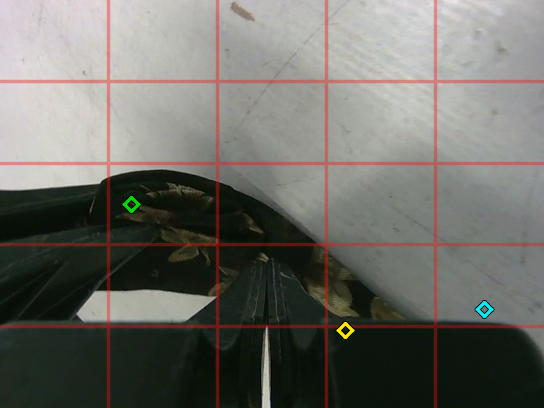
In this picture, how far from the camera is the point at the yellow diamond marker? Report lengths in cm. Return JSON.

{"answer_cm": 3.1}

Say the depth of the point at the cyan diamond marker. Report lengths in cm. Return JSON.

{"answer_cm": 12.7}

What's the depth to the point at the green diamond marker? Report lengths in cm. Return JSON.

{"answer_cm": 13.1}

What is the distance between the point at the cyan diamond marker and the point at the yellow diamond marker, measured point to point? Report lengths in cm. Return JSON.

{"answer_cm": 12.1}

